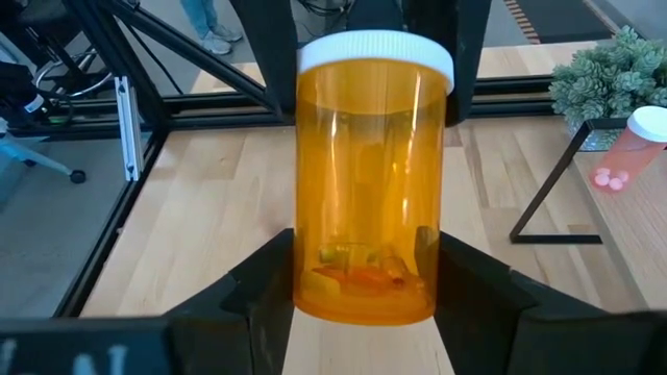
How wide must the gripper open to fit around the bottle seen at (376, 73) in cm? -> Around 3.7 centimetres.
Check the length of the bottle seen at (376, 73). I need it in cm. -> Around 6.8 centimetres.
